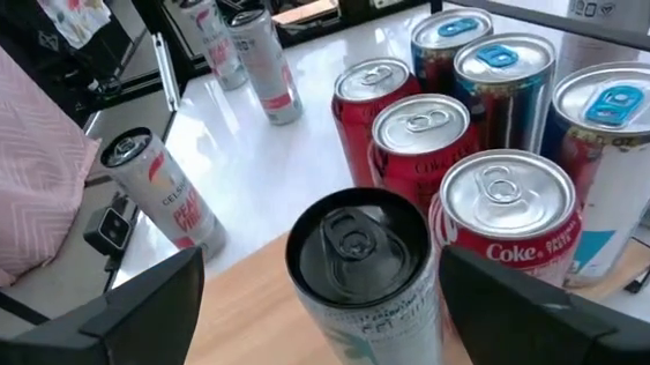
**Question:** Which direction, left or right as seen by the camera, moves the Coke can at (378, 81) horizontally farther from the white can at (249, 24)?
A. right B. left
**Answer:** A. right

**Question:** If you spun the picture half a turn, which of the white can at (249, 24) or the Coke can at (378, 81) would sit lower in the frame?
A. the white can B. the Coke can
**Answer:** A. the white can

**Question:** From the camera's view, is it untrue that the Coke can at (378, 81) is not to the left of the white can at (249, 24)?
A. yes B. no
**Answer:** B. no

